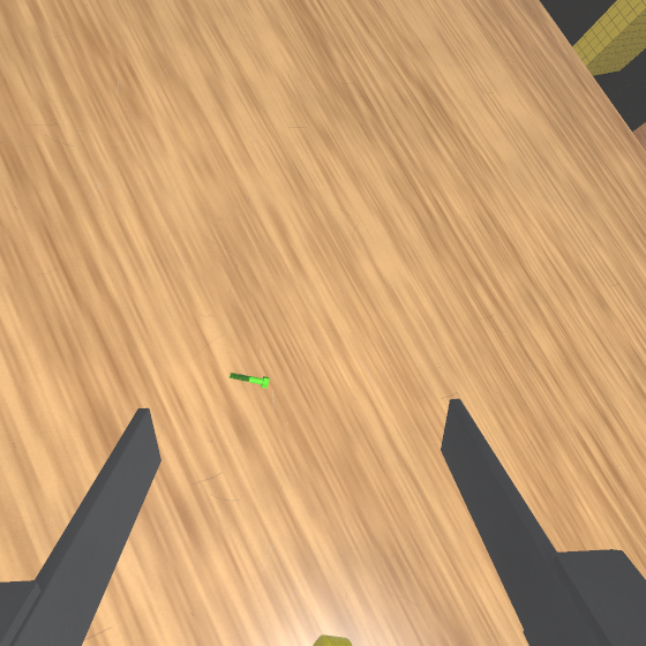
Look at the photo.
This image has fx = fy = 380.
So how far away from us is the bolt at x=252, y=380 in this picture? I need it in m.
0.173 meters.
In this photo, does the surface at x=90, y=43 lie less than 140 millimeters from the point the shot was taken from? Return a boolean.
False
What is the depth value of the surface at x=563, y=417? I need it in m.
0.231 meters.
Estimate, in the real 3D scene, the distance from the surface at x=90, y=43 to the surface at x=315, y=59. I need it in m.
0.133 meters.
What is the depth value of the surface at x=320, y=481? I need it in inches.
6.8 inches.
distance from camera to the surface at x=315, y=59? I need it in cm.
25.6 centimeters.
